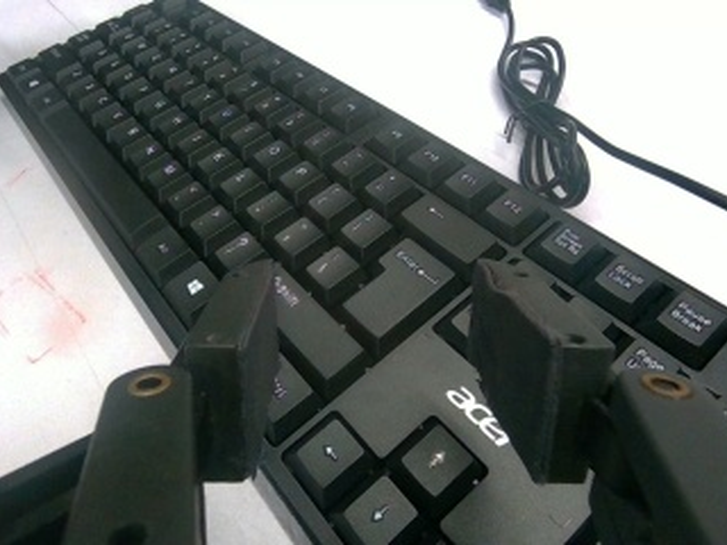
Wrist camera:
the surface at x=39, y=428 depth value: 15.5cm
depth at the surface at x=625, y=66: 26.0cm
depth to the surface at x=319, y=384: 14.1cm
the surface at x=485, y=353 depth estimate: 9.5cm
the surface at x=669, y=96 depth from viewpoint: 24.4cm
the surface at x=326, y=37 z distance from camera: 29.6cm
